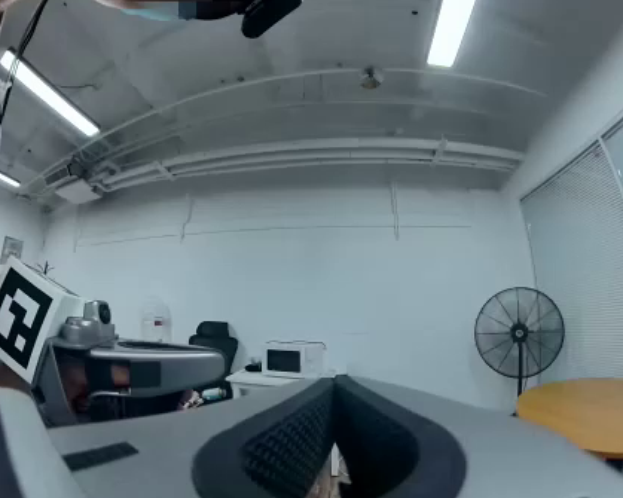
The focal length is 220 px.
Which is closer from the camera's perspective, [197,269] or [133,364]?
[133,364]

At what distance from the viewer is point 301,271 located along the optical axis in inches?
95.55

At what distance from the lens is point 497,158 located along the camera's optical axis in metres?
1.95

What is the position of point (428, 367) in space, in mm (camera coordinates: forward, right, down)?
(1923, 1177, 1194)

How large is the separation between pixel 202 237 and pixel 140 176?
126.6 centimetres

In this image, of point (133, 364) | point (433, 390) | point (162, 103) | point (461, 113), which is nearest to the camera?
point (133, 364)

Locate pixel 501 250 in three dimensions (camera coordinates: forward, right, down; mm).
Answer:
(2086, 2154, -23)

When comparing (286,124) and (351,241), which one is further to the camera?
(286,124)

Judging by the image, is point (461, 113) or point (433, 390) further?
point (461, 113)

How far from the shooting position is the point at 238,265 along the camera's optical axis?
2.58 metres

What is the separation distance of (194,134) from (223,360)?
3.60 metres

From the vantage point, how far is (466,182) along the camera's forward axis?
2.40 meters

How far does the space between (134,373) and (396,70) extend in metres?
2.25

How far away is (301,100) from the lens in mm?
2325

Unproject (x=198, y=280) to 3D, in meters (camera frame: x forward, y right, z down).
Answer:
(2.630, -1.386, 0.364)

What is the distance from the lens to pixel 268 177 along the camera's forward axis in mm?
2852

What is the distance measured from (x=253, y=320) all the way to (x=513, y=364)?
8.729 feet

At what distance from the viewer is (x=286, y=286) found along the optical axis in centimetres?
241.2

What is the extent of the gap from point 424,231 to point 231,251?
2.23 metres

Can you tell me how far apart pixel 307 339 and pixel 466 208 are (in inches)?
91.98

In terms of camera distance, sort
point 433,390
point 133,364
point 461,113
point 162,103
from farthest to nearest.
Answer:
point 162,103 > point 461,113 > point 433,390 > point 133,364

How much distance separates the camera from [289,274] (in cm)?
244.1

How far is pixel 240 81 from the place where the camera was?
2496 millimetres
